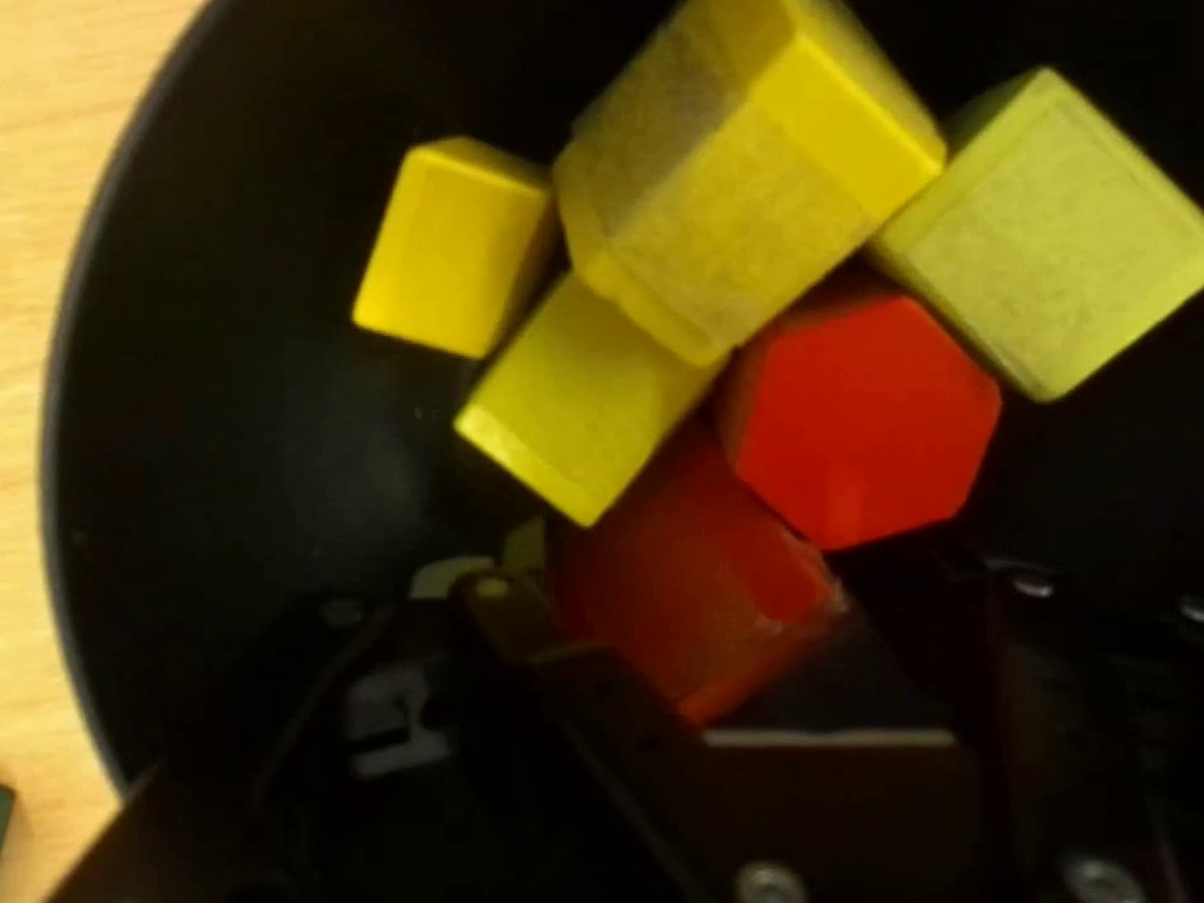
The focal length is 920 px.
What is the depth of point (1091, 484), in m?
0.152
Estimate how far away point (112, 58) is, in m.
0.153
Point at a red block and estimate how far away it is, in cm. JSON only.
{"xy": [859, 405], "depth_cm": 11.9}
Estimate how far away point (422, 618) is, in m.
0.123
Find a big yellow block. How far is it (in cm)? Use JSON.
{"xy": [1054, 246], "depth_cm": 10.7}
